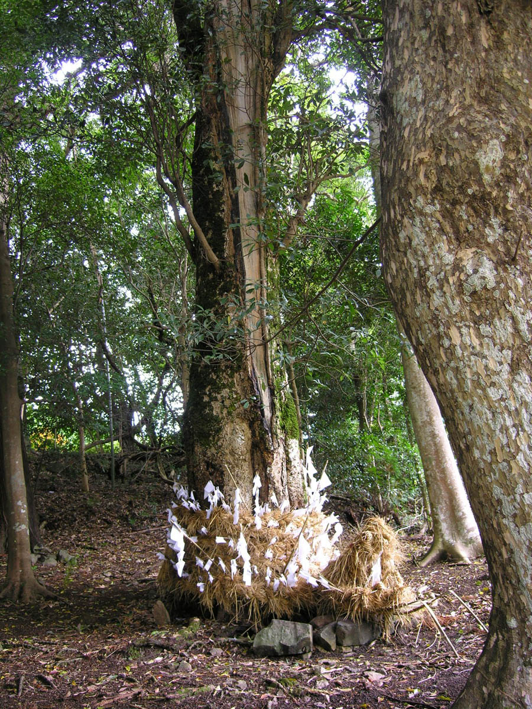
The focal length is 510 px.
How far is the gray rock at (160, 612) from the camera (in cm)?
389.6
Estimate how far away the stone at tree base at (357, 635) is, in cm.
330.9
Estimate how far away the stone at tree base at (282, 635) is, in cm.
323.6
